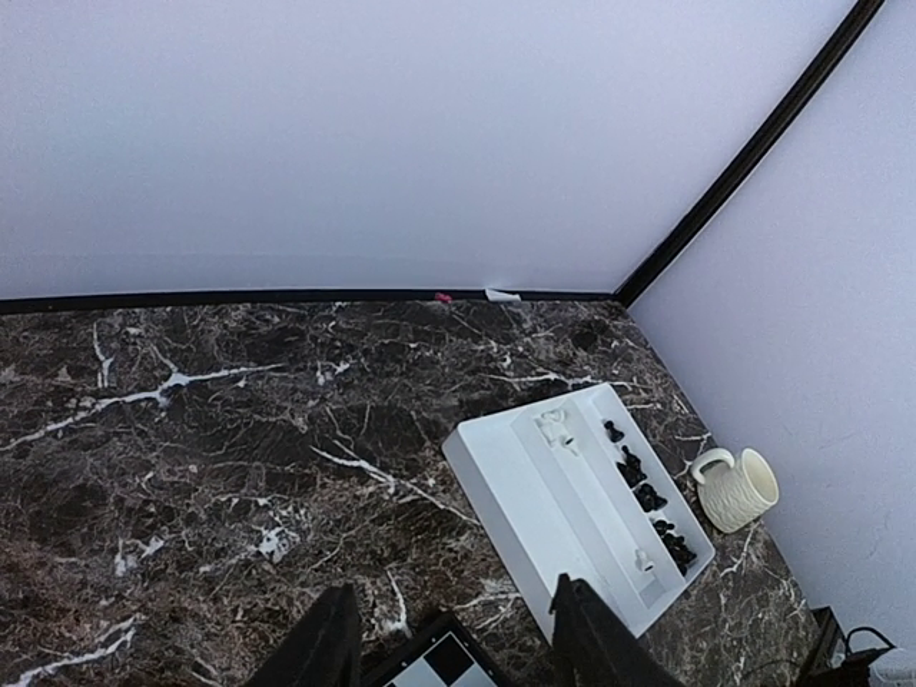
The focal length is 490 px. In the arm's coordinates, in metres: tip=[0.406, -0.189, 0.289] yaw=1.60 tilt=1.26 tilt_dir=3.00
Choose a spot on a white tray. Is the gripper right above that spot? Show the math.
White tray: at (558, 508)
Spot straight below the gripper: (267, 686)
Offset right in the picture ~ 0.260 m
Offset up in the picture ~ 0.198 m
Picture right, in the arm's axes = (cos(yaw), sin(yaw)) = (cos(1.60), sin(1.60)) = (-0.029, 1.000)
Picture up, in the arm's axes = (-sin(yaw), cos(yaw)) = (-1.000, -0.029)
Move = offset right * picture right + offset up * picture up = 0.260 * (-0.029, 1.000) + 0.198 * (-1.000, -0.029) = (-0.206, 0.254) m
Goal = tip + move = (0.406, -0.189) + (-0.206, 0.254) = (0.200, 0.065) m
Length of the move = sqrt((-0.206)**2 + 0.254**2) = 0.327 m
Lined up (within 0.02 m)? 0.327 >= 0.02, so no
